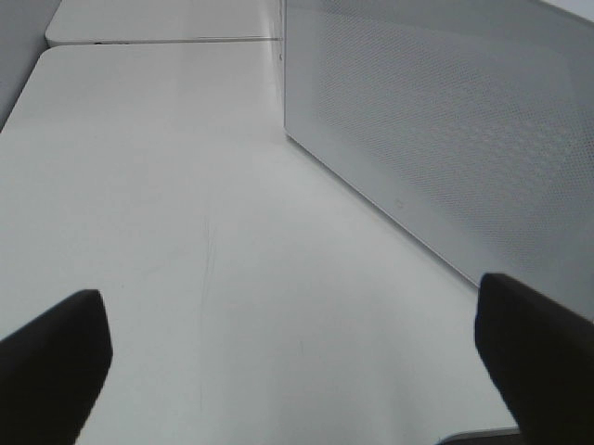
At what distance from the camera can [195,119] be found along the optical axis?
58.5 cm

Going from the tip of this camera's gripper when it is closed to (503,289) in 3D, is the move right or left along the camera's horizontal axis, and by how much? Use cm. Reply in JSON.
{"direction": "right", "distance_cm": 4.9}

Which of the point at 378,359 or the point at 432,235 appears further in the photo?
the point at 432,235

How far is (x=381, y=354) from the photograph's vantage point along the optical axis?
385 mm

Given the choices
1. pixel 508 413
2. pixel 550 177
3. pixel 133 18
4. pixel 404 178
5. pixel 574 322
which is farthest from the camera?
pixel 133 18

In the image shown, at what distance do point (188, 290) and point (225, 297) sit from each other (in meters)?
0.036

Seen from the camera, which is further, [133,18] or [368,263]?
[133,18]

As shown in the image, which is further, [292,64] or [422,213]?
[292,64]

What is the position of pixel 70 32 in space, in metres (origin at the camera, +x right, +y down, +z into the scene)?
(-0.350, -0.263, 0.719)

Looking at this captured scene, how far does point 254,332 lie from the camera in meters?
0.397

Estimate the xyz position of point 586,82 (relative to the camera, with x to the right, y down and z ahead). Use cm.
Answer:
(16.4, -6.8, 26.1)

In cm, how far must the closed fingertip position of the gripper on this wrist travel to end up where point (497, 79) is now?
25.4

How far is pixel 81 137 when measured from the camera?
1.835ft

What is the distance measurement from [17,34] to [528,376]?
0.730 meters

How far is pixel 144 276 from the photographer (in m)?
0.432

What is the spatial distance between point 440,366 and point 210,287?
211mm

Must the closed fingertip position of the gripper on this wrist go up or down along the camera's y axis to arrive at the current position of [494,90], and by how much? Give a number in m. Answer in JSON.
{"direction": "up", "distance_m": 0.107}

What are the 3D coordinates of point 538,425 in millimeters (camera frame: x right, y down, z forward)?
(51, 47, 97)

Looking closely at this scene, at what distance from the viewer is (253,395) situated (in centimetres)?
36.2

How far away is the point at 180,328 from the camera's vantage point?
1.308 feet

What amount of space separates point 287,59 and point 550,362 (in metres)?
0.435

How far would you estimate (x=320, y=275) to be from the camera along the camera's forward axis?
1.428 feet

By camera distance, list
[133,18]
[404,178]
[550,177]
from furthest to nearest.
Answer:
[133,18] > [404,178] > [550,177]

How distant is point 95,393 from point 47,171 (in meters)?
0.475

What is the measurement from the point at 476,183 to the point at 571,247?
0.257 ft

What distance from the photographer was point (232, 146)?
21.77 inches

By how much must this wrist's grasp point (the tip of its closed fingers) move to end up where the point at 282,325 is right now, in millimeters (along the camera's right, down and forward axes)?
(-11, 76, 280)
